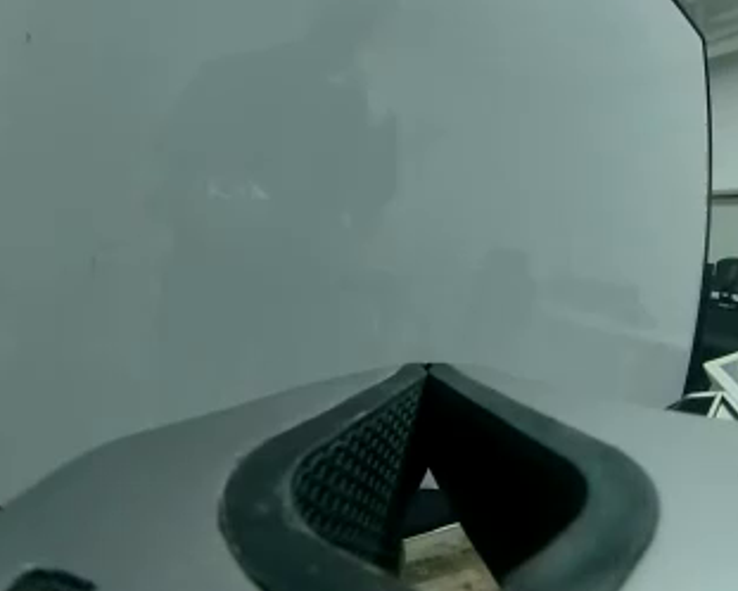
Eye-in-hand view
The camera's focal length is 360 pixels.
Prompt: What's the depth of the whiteboard @ (293, 105) in this frame?
Response: Around 21.6 cm.

Prompt: What's the depth of the point at (297, 290) in this frame?
Response: Around 25.1 cm.

Prompt: What's the depth of the point at (397, 312) in this frame?
Response: Around 28.4 cm.

Prompt: What's the depth of the point at (594, 407) in this frame?
Response: Around 7.9 cm.

Prompt: What's the depth of the point at (141, 361) in this frame?
Response: Around 22.4 cm.

Prompt: What's the depth of the point at (250, 281) in this frame?
Response: Around 23.8 cm.

Prompt: Using depth, how far is the whiteboard @ (293, 105) from the point at (141, 361)?
Response: Estimated: 19.3 cm.

